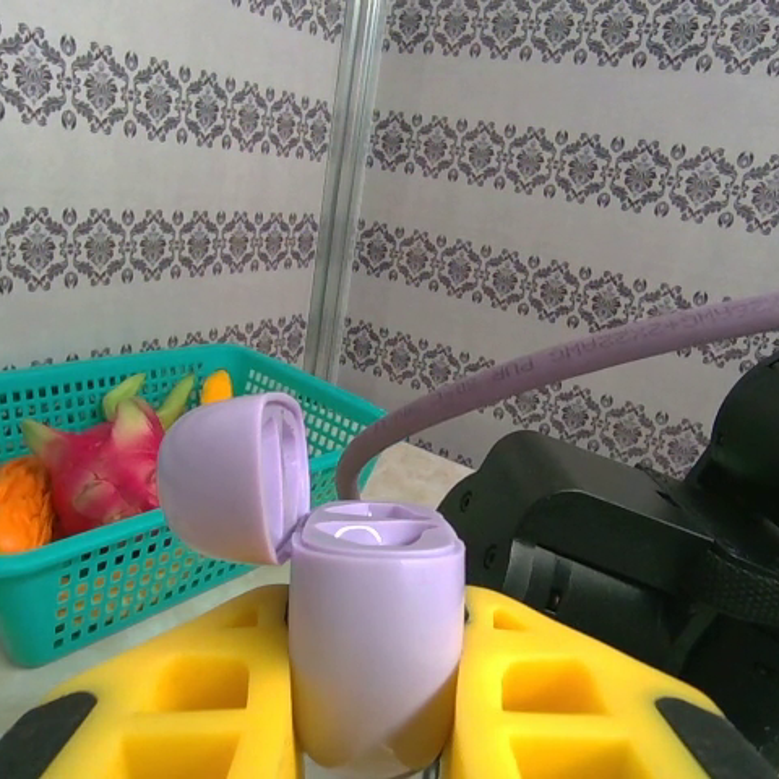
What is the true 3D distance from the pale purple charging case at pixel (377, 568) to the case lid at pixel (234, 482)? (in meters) 0.022 m
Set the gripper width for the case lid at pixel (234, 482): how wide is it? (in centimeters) roughly 2.1 cm
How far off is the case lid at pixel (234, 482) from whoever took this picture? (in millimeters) 78 mm.
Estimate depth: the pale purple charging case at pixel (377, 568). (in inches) Its depth is about 2.6 in.
